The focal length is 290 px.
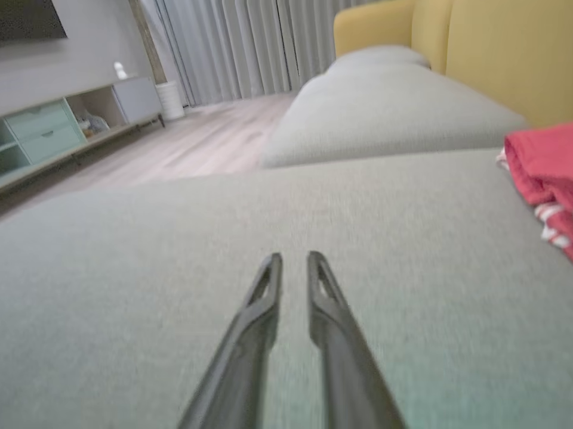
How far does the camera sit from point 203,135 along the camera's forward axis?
241.0cm

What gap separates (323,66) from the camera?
11.254 ft

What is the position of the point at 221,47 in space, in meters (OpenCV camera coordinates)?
(-0.759, -1.936, 3.560)

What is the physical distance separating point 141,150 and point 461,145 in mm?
2352

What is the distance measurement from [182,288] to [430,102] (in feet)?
2.161

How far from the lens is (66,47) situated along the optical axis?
2376mm

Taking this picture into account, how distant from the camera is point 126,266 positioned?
266 mm

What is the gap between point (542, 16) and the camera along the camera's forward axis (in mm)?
560

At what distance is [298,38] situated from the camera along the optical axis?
3340 millimetres

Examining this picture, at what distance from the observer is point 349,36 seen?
8.282 feet

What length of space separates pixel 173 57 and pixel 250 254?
165.48 inches

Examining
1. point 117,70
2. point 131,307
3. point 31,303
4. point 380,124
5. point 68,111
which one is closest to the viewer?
point 131,307

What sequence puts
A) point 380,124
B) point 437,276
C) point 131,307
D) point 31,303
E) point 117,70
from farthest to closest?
point 117,70 → point 380,124 → point 31,303 → point 131,307 → point 437,276

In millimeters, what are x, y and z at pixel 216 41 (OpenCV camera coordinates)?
(-803, -2000, 3540)

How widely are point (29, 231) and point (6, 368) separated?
10.73 inches

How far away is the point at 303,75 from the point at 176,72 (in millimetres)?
1592

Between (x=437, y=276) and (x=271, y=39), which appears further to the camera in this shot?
(x=271, y=39)

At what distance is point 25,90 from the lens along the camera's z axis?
205.0 centimetres

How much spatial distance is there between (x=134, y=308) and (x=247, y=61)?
3.851 metres

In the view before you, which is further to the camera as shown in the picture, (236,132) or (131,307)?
(236,132)

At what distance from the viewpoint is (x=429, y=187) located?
288 mm

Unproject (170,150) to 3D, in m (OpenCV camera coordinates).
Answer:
(-0.844, -0.464, 2.187)

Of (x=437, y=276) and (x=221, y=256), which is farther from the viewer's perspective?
(x=221, y=256)
